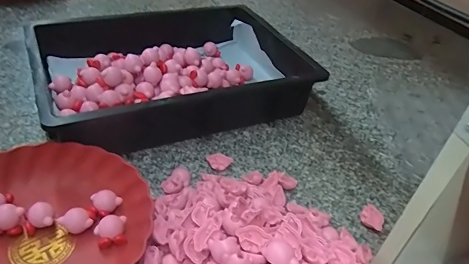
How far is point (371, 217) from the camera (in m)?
0.511
